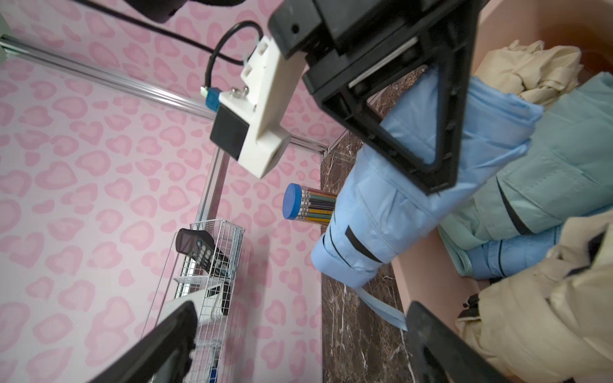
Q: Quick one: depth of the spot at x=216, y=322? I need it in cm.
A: 42 cm from the camera.
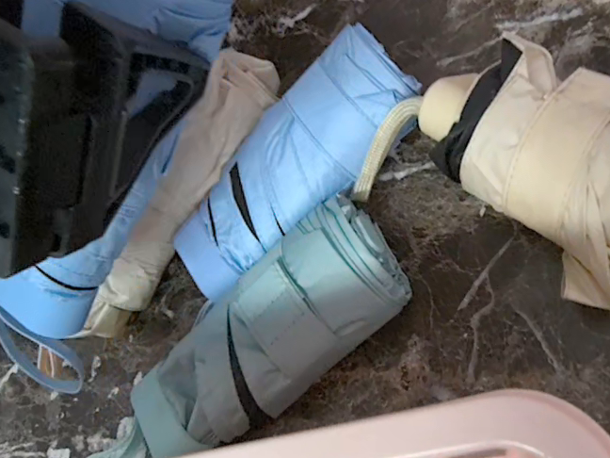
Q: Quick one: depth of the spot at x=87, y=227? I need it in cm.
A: 21 cm from the camera.
